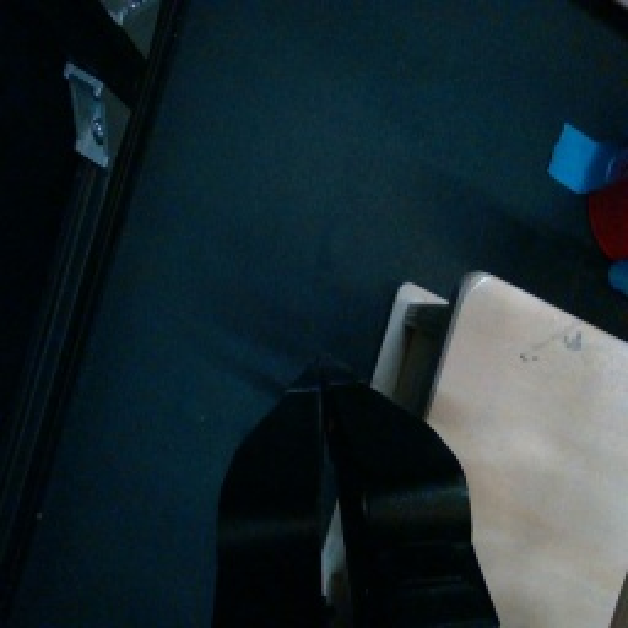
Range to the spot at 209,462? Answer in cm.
About 25 cm.

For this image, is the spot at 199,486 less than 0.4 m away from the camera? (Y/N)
Y.

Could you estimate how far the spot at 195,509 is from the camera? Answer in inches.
About 10 in.

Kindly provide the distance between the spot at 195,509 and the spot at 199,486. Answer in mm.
About 12 mm.

